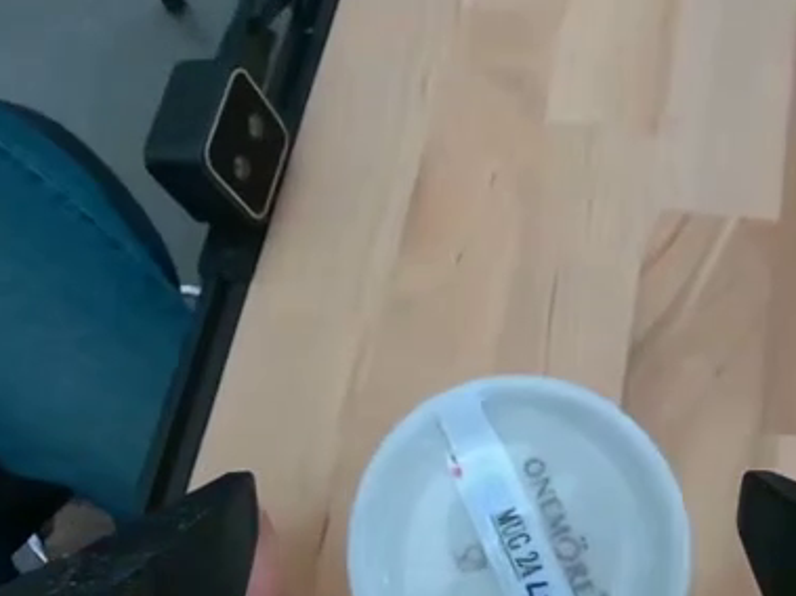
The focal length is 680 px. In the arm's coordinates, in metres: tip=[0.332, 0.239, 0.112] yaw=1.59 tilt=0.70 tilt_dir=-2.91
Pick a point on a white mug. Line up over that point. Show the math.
White mug: pixel (524, 548)
Where the gripper would land: (517, 510)
Offset right in the picture ≈ 0.001 m
Offset up in the picture ≈ -0.007 m
Picture right, in the arm's axes = (cos(yaw), sin(yaw)) = (cos(1.59), sin(1.59)) = (-0.019, 1.000)
Picture up, in the arm's axes = (-sin(yaw), cos(yaw)) = (-1.000, -0.019)
Move = offset right * picture right + offset up * picture up = 0.001 * (-0.019, 1.000) + (-0.007) * (-1.000, -0.019) = (0.007, 0.001) m
Goal = tip + move = (0.332, 0.239) + (0.007, 0.001) = (0.339, 0.240) m
Length of the move = sqrt(0.007^2 + 0.001^2) = 0.007 m
Already lined up (within 0.02 m)? 0.007 < 0.02, so yes
